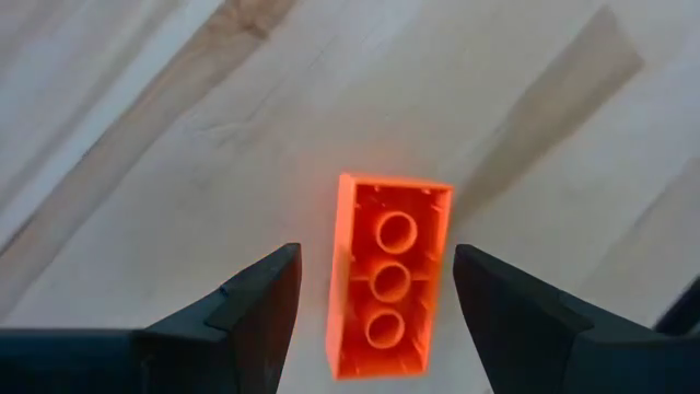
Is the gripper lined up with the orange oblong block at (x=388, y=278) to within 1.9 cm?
Yes
